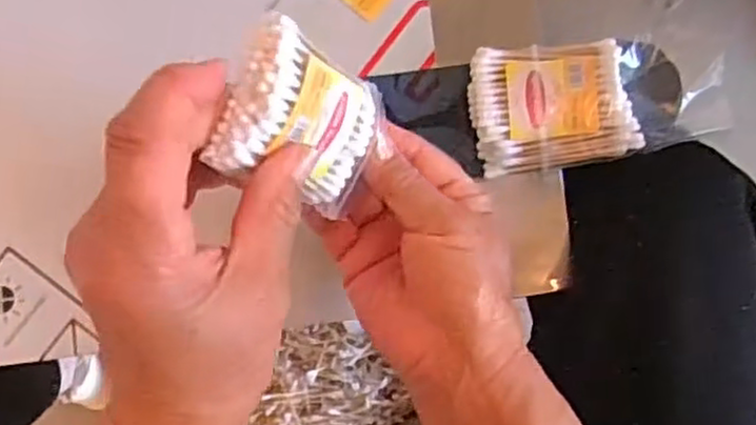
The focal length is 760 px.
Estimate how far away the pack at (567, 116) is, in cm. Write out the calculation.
Opposite edges: (470, 119), (627, 94)
Real size: about 8.1 cm
Apparent size = sqrt((627 - 470)^2 + (119 - 94)^2) = 159 px
Depth = focal length * real size / apparent size = 760 * 8.1 / 159 = 38.7 cm
